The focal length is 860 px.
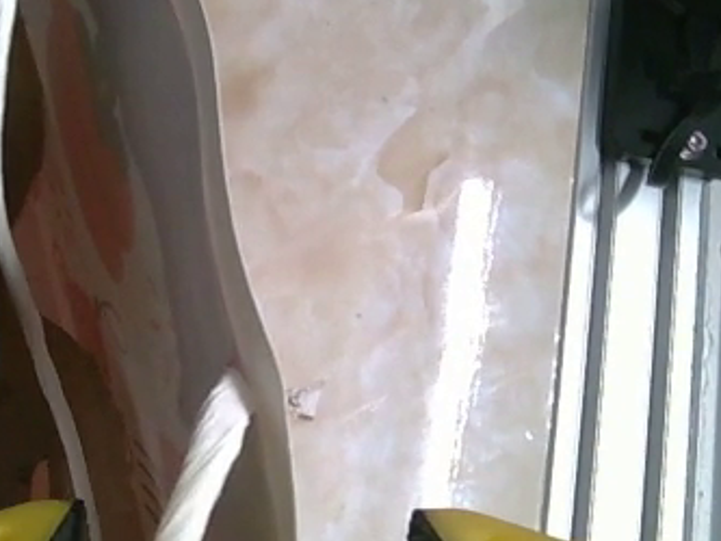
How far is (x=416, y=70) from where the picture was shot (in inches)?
14.88

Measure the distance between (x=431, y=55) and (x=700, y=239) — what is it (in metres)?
0.142

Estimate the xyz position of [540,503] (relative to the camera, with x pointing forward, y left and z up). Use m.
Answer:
(0.355, -0.070, -0.092)

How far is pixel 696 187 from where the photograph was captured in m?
0.400

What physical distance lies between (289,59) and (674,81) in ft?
0.563

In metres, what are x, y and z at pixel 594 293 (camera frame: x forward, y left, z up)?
(0.378, -0.097, -0.009)

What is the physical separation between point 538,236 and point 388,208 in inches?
2.60

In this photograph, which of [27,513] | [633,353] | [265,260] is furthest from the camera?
[633,353]

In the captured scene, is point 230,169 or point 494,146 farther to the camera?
point 494,146

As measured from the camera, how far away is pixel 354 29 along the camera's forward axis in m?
0.375

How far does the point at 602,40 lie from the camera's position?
40.4 cm

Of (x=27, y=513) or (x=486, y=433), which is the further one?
(x=486, y=433)

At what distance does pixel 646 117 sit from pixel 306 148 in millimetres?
151

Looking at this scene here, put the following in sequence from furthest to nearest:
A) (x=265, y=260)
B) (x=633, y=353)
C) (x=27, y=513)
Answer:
(x=633, y=353) → (x=265, y=260) → (x=27, y=513)

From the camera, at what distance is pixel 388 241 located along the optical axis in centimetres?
36.0

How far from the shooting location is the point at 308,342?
13.59 inches

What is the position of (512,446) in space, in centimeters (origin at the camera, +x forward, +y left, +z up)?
(35.7, -6.0, -7.1)

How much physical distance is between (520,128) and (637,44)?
0.067 m

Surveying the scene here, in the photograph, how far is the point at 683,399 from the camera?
0.379 m

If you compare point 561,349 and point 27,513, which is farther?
point 561,349

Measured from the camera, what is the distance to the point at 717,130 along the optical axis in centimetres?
39.6

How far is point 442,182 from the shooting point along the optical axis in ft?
1.218

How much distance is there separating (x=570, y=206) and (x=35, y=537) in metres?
0.332
